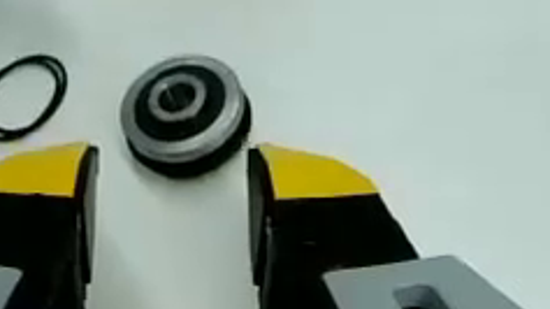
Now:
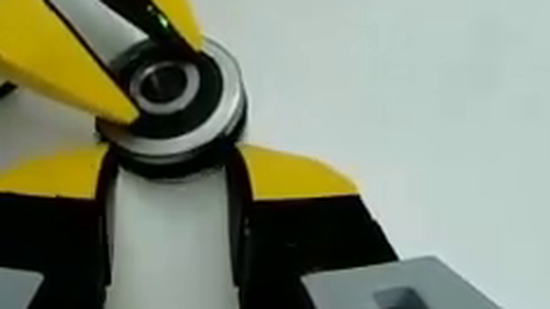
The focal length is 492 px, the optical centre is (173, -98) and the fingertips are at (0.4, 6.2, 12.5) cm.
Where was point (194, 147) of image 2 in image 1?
[210, 148]
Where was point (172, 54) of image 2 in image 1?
[182, 70]
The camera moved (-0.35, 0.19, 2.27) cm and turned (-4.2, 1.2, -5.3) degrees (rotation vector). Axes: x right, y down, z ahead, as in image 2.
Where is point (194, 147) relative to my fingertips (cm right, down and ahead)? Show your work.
In image 1: (210, 148)
Lens distortion: too large to triangulate
Depth ≈ 11.4 cm
Right of the camera ≈ 0.5 cm
Down from the camera ≈ 6.2 cm
From the fingertips = (right, down, depth) - fingertips = (0.5, 6.2, 11.4) - (0.4, 6.2, 12.5) = (0.1, 0.0, -1.1) cm
Between the fingers? yes
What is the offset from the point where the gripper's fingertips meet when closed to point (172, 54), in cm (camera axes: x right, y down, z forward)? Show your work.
In image 1: (182, 70)
Lens distortion: too large to triangulate
Depth ≈ 13.4 cm
Right of the camera ≈ 0.0 cm
Down from the camera ≈ 4.3 cm
From the fingertips = (right, down, depth) - fingertips = (0.0, 4.3, 13.4) - (0.4, 6.2, 12.5) = (-0.4, -1.9, 0.9) cm
Between the fingers? no
